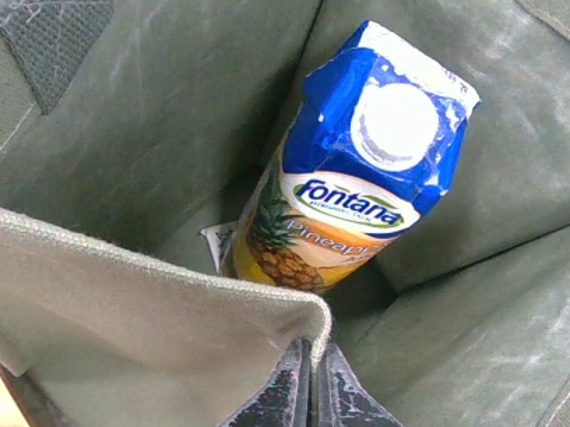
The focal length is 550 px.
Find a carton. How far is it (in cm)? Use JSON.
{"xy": [358, 159], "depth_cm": 21.2}
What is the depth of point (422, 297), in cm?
37.4
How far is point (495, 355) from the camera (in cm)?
23.4
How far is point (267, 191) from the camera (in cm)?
27.0
